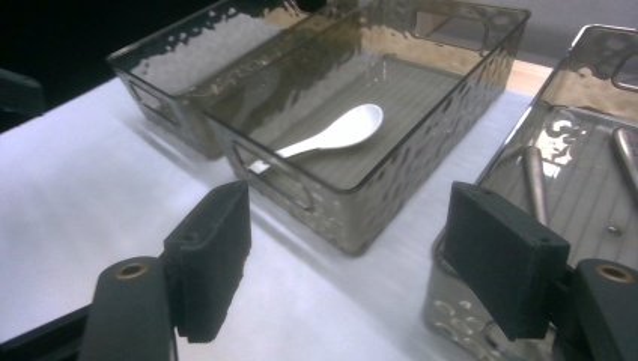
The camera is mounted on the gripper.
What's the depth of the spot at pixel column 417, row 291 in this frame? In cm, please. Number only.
21.6

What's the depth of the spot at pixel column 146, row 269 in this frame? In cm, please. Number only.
6.3

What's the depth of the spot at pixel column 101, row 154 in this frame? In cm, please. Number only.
36.1

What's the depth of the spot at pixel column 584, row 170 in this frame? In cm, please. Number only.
26.1

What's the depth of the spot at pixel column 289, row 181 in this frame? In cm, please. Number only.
24.8

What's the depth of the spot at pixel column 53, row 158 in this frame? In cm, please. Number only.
36.6

